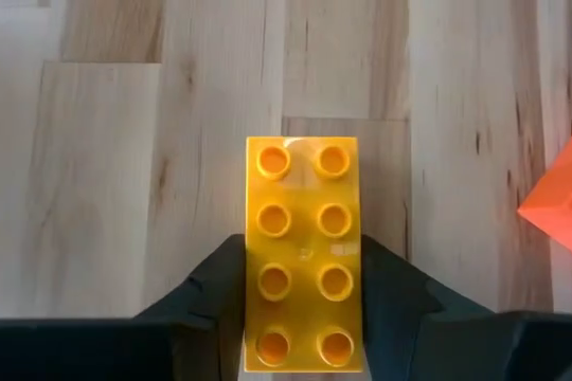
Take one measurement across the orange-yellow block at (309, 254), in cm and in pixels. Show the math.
True span ≈ 2.9 cm
Edges: (247, 254), (359, 254)
Span in pixels = 359 − 247 = 112 px
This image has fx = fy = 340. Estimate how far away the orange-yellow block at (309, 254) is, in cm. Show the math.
Depth = focal length × true span ÷ span in pixels = 340 × 2.9 ÷ 112 = 8.8 cm
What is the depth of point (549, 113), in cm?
10.4
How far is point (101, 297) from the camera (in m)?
0.105
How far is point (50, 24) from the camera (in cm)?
11.7
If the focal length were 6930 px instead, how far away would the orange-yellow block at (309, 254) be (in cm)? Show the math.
Depth = focal length × true span ÷ span in pixels = 6930 × 2.9 ÷ 112 = 179.4 cm
